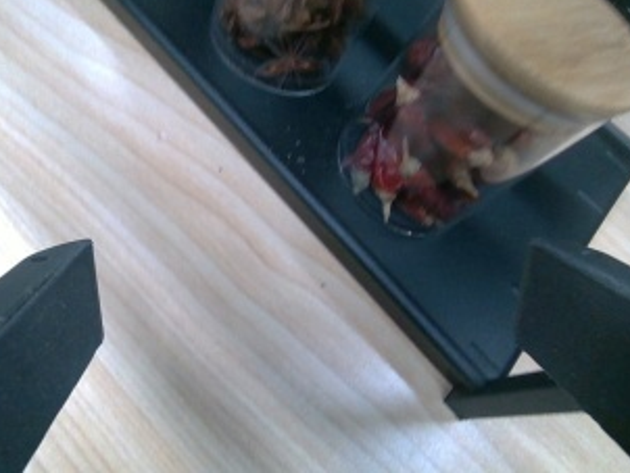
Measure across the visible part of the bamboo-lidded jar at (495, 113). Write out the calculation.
Real size ≈ 5.8 cm
Opposite edges: (438, 21), (531, 170)
Size in pixels = √((531 - 438)² + (170 - 21)²) = 176 px
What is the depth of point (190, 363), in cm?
15.6
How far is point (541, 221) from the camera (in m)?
0.218
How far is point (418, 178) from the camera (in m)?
0.166
